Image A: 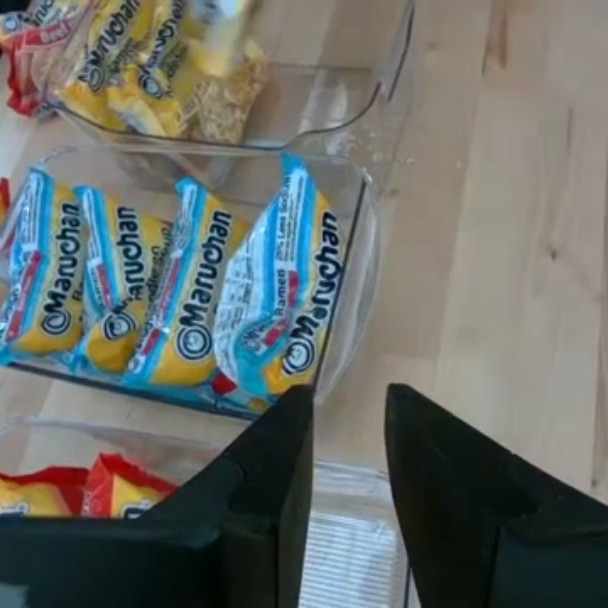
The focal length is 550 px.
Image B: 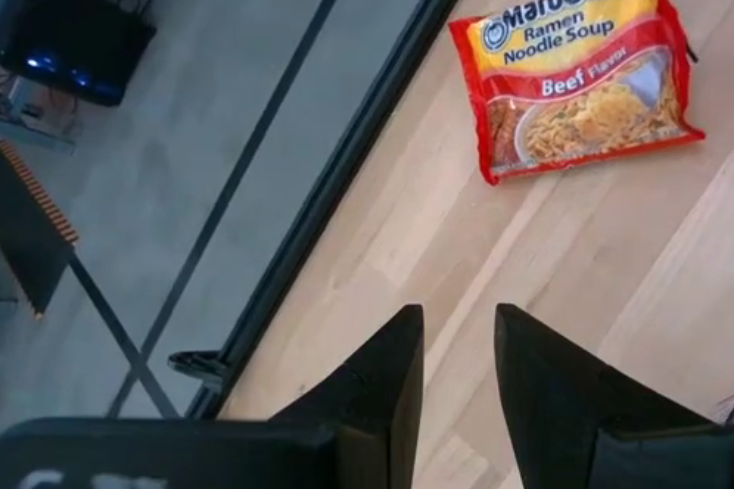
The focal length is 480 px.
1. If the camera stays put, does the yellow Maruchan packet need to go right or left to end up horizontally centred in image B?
left
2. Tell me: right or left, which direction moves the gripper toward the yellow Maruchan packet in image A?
left
